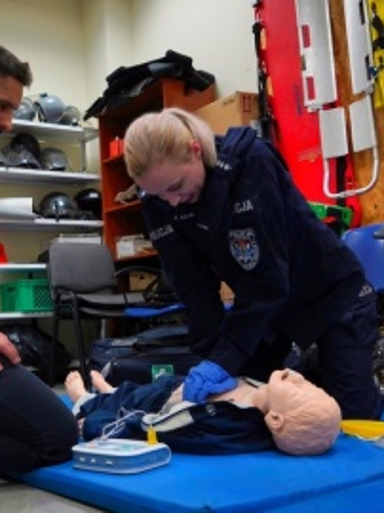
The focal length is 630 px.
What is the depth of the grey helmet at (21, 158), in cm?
477.0
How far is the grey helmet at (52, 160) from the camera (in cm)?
498.0
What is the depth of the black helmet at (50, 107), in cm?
496.9
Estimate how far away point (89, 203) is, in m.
5.000
